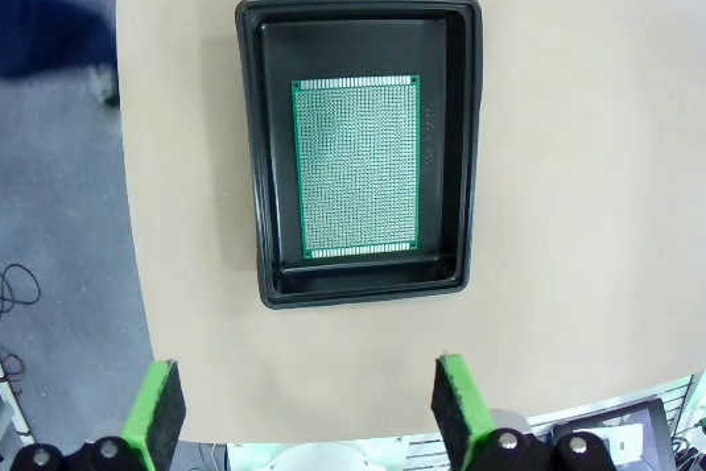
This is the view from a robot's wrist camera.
The green board at (355, 123), length end to end? Round it. Approx. 12 centimetres
Let's figure out how wide the green board at (355, 123) is. Round it. Approx. 8 centimetres
Judging from the image, how far is the green board at (355, 123) from the black tray at (297, 37)? Round it. Approx. 6 centimetres
Work out how far the black tray is from the camera's viewpoint. Round it. Approx. 27 centimetres
